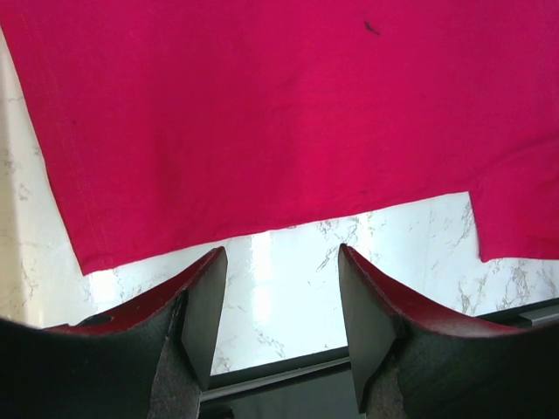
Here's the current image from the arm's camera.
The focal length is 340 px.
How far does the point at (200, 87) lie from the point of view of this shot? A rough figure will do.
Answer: 27 cm.
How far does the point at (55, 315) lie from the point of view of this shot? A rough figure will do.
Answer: 26 cm.
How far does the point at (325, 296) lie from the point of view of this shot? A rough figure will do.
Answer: 35 cm.
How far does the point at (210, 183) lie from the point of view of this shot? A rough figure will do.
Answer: 29 cm.
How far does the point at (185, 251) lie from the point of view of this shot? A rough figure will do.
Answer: 29 cm.
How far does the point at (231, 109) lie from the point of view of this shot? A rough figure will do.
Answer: 28 cm.
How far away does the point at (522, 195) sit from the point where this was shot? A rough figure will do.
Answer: 43 cm.
